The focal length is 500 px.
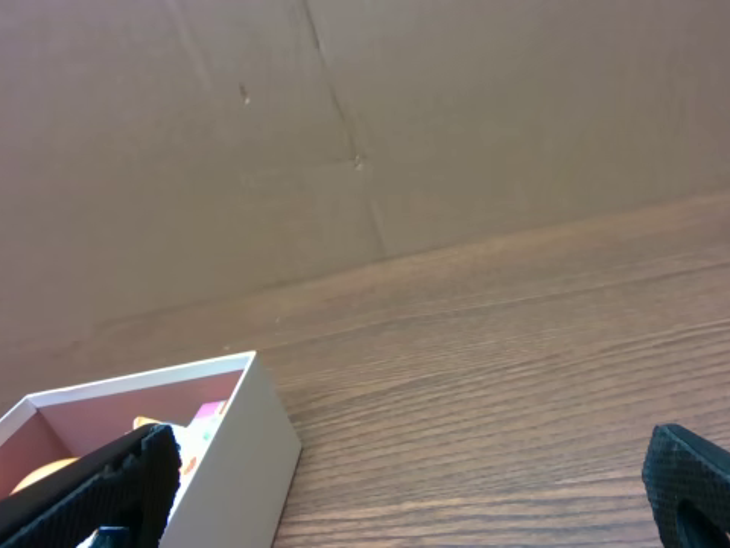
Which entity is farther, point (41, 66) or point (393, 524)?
point (41, 66)

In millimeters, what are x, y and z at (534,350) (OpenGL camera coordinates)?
(139, -63, -395)

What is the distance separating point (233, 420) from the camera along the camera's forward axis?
0.298 metres

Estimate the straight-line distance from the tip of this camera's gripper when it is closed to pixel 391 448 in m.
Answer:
0.273

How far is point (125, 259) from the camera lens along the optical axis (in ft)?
2.256

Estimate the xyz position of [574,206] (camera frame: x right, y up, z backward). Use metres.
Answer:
(0.253, 0.082, -0.577)

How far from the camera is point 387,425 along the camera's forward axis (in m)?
0.374

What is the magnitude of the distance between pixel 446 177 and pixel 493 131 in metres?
0.075

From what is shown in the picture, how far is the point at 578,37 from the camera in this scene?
495mm

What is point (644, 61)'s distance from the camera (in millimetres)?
497

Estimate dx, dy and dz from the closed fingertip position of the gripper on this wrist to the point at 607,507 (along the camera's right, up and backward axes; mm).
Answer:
(126, -94, -165)

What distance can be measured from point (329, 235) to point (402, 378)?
269mm

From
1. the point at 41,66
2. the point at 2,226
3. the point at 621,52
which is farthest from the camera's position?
the point at 2,226

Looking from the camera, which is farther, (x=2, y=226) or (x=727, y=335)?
(x=2, y=226)

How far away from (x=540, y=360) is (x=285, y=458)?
0.207 meters

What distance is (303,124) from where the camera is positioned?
574 mm

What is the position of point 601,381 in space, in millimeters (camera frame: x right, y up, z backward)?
(170, -77, -342)

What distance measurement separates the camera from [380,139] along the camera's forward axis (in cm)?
57.0

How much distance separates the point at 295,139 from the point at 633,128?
38.5 centimetres

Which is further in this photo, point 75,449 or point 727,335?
point 75,449

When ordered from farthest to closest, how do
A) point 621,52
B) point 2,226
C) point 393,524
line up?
point 2,226 > point 621,52 > point 393,524

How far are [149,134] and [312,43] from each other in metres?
0.225

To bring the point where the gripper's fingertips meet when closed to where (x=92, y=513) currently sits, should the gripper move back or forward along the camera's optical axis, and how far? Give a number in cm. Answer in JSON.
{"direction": "back", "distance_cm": 2.0}

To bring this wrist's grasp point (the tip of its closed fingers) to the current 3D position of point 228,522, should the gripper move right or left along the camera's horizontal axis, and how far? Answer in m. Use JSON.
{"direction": "left", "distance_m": 0.082}

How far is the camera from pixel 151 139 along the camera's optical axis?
604 millimetres

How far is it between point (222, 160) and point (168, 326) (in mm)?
229

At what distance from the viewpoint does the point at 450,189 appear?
58.8cm
